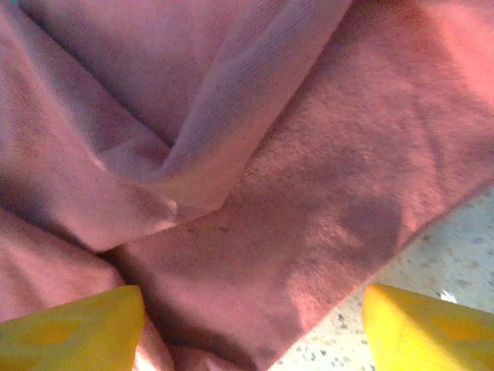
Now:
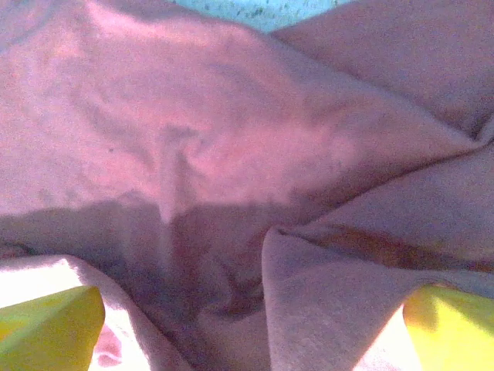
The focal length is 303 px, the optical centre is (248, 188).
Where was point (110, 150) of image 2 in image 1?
out of view
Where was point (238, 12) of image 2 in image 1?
out of view
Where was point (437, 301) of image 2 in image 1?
on the gripper
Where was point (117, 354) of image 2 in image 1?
out of view
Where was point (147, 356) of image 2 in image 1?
out of view
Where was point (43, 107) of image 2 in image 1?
out of view
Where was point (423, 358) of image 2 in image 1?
on the gripper
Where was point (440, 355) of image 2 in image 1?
on the gripper
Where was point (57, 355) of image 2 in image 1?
on the gripper
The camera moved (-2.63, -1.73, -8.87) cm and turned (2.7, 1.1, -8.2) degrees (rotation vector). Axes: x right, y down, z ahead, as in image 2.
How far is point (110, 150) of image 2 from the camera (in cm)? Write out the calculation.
Same point in image 1: out of view, so can't triangulate
Depth by eye ≈ 21.6 cm
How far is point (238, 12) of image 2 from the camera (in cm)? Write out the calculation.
Same point in image 1: out of view, so can't triangulate
Depth by eye ≈ 18.4 cm
